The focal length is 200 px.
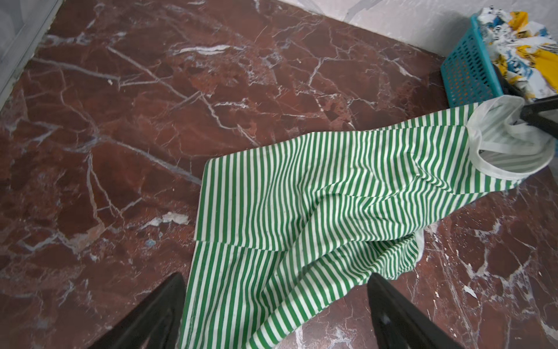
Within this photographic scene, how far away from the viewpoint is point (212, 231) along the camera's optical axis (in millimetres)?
255

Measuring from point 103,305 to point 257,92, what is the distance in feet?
1.108

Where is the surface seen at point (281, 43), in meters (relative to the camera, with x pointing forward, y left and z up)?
(0.404, -0.007, 0.252)

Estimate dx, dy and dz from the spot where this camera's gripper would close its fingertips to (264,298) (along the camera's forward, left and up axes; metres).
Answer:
(0.150, 0.017, -0.095)

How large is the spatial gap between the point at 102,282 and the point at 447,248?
517mm

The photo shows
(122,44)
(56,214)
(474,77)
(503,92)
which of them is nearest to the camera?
(56,214)

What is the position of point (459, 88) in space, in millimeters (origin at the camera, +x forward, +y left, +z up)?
(456, -424, 186)

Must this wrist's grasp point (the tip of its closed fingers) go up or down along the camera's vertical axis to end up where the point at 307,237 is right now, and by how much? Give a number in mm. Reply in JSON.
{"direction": "down", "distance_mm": 29}

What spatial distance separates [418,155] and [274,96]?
0.252m

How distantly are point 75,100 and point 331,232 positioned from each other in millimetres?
387

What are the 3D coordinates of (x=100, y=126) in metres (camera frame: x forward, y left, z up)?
(0.265, 0.241, 0.060)

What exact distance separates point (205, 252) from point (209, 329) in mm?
77

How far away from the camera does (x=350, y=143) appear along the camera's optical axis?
0.335 meters

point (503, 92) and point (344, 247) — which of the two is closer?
point (344, 247)

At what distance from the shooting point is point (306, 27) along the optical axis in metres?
0.440

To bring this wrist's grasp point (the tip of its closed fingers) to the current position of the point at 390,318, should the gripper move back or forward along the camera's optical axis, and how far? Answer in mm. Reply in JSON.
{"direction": "back", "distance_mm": 19}

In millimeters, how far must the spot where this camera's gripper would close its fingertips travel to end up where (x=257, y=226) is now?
177

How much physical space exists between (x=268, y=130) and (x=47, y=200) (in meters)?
0.288

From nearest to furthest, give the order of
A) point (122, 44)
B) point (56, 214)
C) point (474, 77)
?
point (56, 214) → point (122, 44) → point (474, 77)

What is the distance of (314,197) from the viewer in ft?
0.955

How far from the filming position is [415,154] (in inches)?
12.01

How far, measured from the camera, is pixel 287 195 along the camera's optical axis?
11.53 inches

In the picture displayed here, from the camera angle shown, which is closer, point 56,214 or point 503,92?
point 56,214

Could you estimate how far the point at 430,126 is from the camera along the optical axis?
30.9 centimetres

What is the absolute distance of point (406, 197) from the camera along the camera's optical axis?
11.82 inches

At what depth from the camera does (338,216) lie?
0.281m

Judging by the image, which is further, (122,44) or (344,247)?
(122,44)
